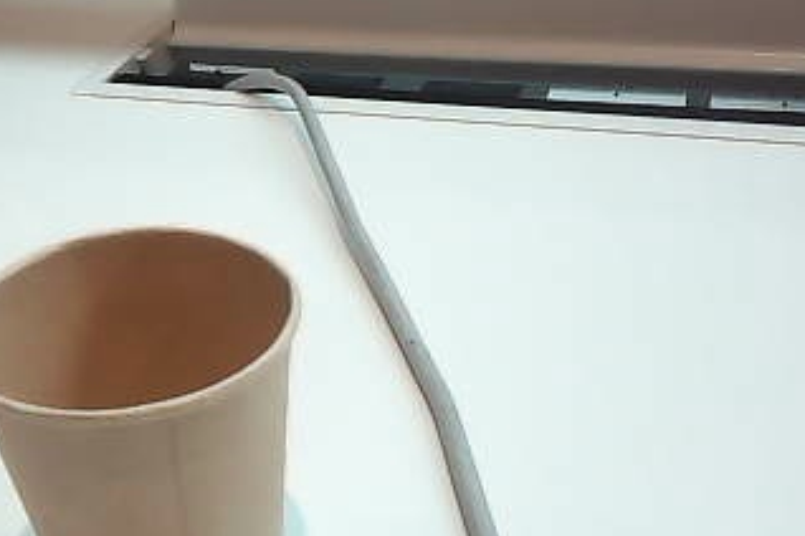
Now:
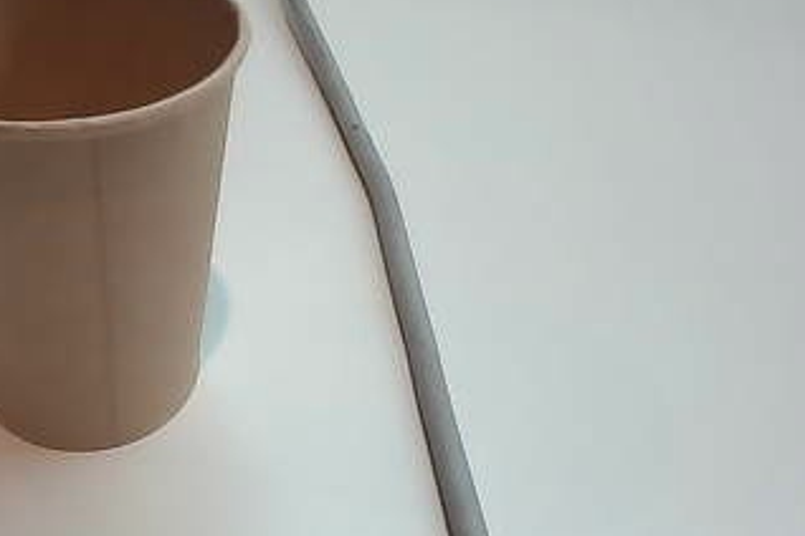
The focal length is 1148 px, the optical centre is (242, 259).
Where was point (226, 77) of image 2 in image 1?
[284, 344]
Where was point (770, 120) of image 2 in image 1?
out of view
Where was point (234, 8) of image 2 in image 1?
[286, 280]
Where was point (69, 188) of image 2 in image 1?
[150, 462]
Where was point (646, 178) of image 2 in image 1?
[698, 373]
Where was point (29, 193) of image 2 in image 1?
[115, 469]
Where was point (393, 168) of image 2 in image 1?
[453, 380]
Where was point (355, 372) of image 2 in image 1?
out of view
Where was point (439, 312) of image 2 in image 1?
[507, 526]
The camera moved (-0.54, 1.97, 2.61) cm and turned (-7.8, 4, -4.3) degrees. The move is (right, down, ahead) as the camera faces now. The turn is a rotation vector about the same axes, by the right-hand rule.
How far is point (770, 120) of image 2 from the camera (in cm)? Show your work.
Same point in image 1: out of view, so can't triangulate
Depth ≈ 36.8 cm
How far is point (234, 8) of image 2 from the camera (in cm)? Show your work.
Same point in image 1: (286, 280)
Lens distortion: small
Without the rotation = (286, 280) rotated by (7.8, -4, 4.3) degrees = (210, 123)
Parallax in y = 123 − 8 = 115 px
Pixels from centre = 123 − 259 = -136 px
Depth = (focal length × move down − pixels from centre × move ahead) / parallax = (1148 × 1.97 − (-136) × 2.61) / 115 = (2261.56 − (-354.96)) / 115 = 2616.52 / 115 = 22.8 cm
